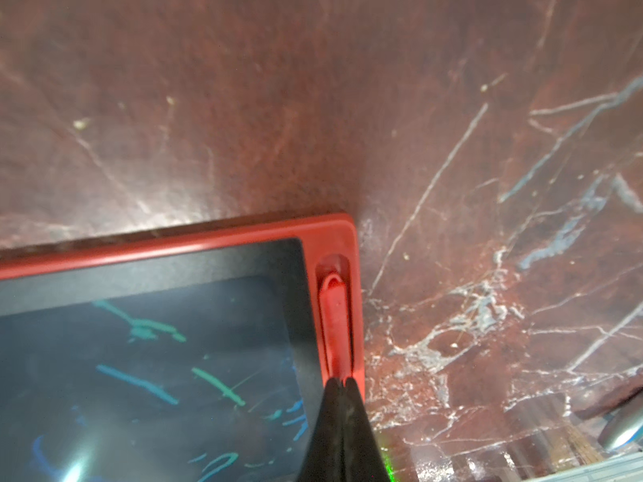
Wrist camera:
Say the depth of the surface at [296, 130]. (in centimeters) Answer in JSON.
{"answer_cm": 6.2}
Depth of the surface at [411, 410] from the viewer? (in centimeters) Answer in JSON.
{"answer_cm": 13.4}
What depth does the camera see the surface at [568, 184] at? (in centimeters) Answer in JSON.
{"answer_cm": 7.8}
